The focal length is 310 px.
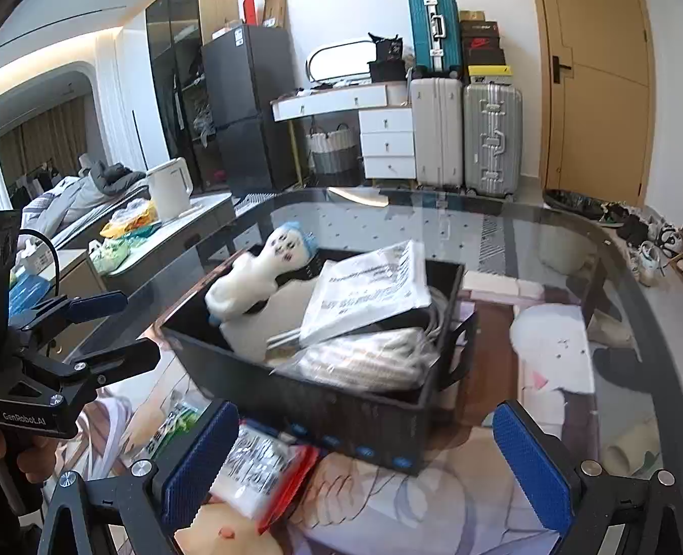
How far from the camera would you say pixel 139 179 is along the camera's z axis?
1.692m

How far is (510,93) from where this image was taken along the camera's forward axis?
1.316 metres

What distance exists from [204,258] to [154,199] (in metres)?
0.820

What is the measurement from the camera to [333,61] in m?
1.972

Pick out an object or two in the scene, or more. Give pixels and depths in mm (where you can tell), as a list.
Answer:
- red-and-white packet [261, 471]: 141 mm
- kettle [169, 189]: 1030 mm
- green-and-white packet [169, 431]
- black storage box [300, 396]: 143 mm
- white printed pouch [366, 290]: 187 mm
- blue cap [306, 237]: 233 mm

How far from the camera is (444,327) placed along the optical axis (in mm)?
147

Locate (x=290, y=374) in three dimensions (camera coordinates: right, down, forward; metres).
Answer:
(-0.024, 0.044, 0.136)

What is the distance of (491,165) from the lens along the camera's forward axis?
1597 millimetres

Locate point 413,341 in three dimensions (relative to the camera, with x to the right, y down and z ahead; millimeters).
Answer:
(31, 27, 128)

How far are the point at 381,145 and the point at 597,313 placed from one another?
73.50 inches

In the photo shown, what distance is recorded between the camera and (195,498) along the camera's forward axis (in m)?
0.064

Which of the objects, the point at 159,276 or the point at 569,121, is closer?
the point at 159,276

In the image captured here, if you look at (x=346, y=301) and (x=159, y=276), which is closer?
(x=346, y=301)

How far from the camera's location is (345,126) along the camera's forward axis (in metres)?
2.222

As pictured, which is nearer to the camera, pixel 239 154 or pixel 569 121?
pixel 569 121

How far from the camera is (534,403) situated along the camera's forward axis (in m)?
0.172

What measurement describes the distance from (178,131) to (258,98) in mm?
1084

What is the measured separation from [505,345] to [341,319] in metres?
0.146
